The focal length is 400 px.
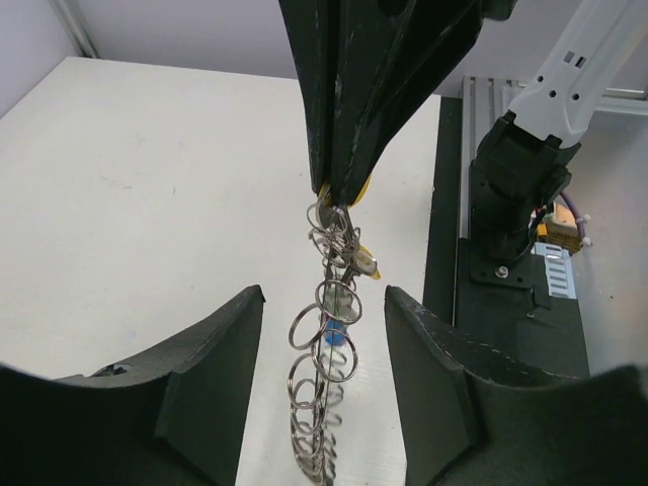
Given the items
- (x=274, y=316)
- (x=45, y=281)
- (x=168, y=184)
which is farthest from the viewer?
(x=168, y=184)

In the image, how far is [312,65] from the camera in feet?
0.392

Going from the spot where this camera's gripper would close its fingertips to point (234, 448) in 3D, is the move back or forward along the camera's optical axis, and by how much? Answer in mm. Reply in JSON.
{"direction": "back", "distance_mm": 42}

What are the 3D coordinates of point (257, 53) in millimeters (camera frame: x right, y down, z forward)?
(-127, -364, 732)

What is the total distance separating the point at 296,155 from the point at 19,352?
409 millimetres

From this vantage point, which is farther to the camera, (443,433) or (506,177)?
(506,177)

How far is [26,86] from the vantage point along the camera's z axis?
2.267 feet

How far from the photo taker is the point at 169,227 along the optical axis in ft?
1.674

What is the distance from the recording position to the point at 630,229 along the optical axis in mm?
490

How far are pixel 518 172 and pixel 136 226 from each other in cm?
45.5

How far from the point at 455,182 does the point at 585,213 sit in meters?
0.168

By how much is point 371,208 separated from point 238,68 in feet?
1.464

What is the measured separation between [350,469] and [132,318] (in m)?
0.279

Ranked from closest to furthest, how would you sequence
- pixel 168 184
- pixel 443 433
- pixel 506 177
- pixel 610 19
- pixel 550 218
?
1. pixel 443 433
2. pixel 610 19
3. pixel 506 177
4. pixel 550 218
5. pixel 168 184

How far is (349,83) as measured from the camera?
0.382ft

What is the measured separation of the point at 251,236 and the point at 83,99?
0.442 m

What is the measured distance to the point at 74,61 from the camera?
0.748 metres

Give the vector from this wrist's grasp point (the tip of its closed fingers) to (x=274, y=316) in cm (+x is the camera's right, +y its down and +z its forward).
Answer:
(-5.5, 5.6, 28.6)

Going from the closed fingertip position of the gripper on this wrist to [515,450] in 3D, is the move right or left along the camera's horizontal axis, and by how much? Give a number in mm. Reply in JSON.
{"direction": "right", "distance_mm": 28}

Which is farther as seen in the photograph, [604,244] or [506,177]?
[604,244]

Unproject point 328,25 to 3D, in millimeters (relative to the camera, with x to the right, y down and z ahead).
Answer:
(1, -62, 110)

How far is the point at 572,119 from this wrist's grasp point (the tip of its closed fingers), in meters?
0.319

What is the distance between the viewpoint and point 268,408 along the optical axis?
38.0 centimetres

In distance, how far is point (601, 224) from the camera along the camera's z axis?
0.495 m

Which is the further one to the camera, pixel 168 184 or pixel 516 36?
pixel 516 36

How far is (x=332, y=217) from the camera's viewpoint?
15.7cm

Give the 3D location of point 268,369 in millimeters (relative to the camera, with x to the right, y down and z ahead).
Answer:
(-58, 121, 402)
